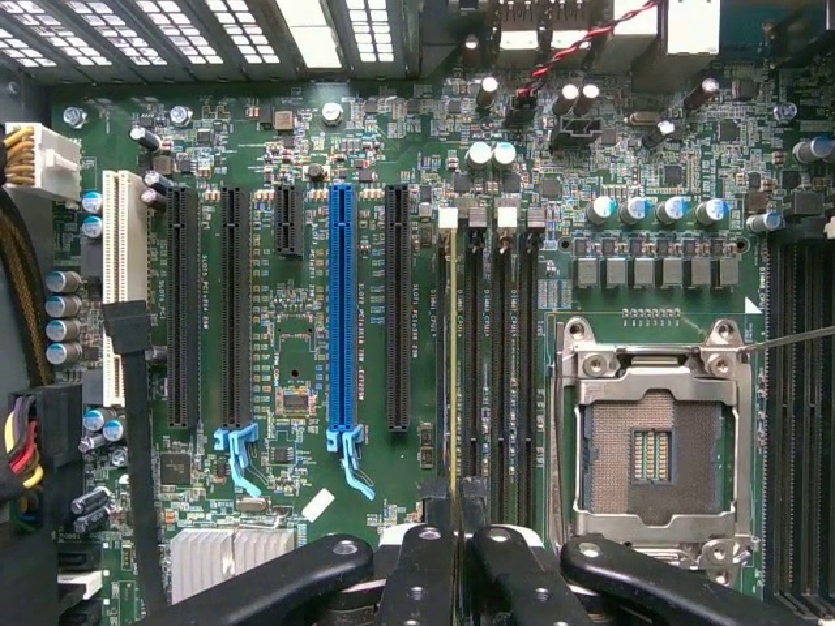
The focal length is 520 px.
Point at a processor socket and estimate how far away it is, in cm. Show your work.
Location: (658, 442)
Endpoints: (551, 449), (750, 449)
Size in the image = 750 − 551 = 199 px
Real size ≈ 7.6 cm
Depth = focal length × real size / size in the image = 520 × 7.6 / 199 = 19.9 cm
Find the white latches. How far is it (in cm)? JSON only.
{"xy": [449, 218], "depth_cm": 17.7}
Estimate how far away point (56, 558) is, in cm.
17.9
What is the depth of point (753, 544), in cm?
19.1
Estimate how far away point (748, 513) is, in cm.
19.3
